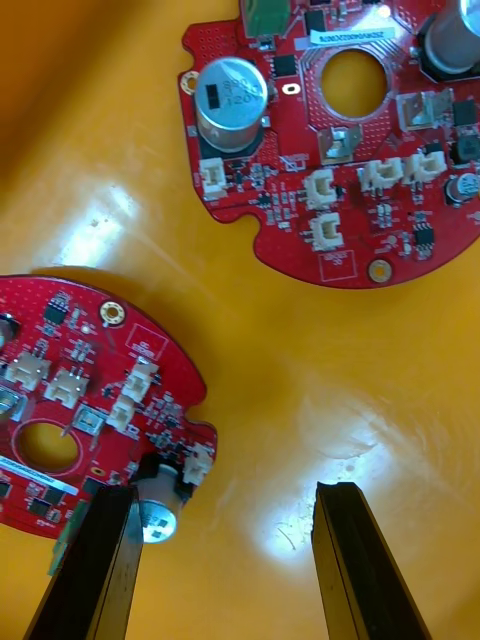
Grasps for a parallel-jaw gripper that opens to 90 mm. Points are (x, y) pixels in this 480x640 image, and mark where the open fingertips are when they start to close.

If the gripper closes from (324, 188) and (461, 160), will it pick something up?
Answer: No

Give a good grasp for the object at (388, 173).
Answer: [[390, 118], [403, 228]]

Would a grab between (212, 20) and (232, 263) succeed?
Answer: Yes

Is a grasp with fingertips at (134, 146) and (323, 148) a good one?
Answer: Yes

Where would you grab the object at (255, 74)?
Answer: [[153, 143], [304, 142]]

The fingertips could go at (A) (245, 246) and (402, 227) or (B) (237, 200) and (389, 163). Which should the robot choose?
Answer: A

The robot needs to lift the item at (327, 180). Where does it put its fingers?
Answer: [[307, 150], [336, 276]]

